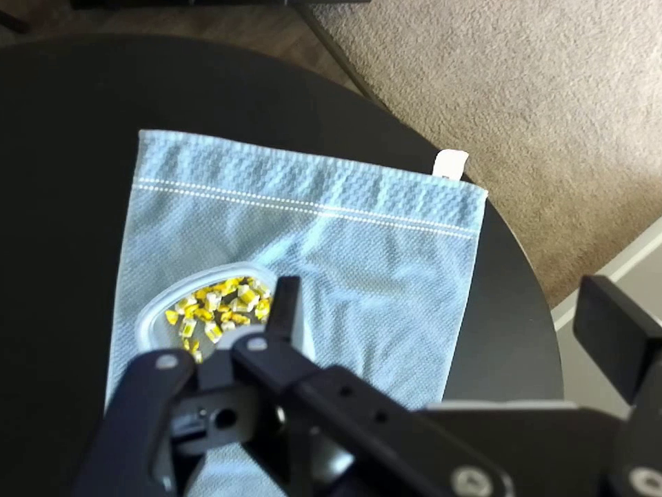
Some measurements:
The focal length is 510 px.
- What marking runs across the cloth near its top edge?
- Two white dotted stitch lines.
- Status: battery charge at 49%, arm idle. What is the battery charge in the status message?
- The battery charge is 49%.
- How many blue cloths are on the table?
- One cloth.
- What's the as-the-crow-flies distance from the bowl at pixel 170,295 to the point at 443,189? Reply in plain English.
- ~0.335 meters
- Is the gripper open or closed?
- The gripper looks open.
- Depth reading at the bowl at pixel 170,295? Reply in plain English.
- The depth is 0.557 meters.
